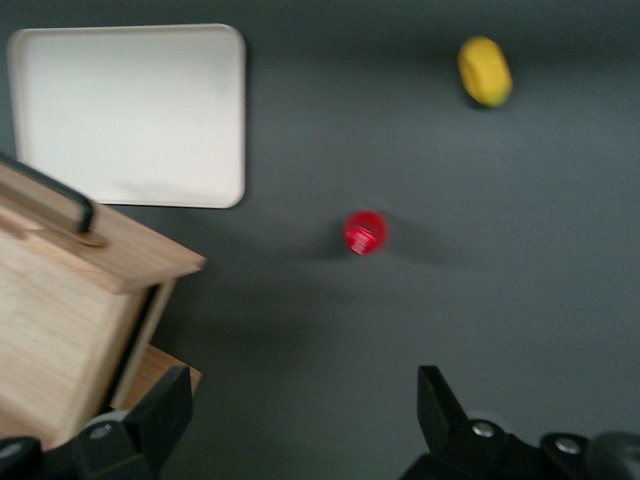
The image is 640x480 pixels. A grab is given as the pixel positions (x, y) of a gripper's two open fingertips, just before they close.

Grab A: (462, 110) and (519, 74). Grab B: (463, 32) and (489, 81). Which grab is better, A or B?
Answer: A

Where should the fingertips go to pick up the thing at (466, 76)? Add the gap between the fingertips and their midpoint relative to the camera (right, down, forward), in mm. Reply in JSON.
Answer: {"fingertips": [[458, 85], [506, 65]], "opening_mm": 67, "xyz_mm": [215, -225, 521]}

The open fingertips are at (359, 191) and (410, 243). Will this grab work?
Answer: No

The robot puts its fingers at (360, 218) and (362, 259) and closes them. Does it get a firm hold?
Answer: Yes

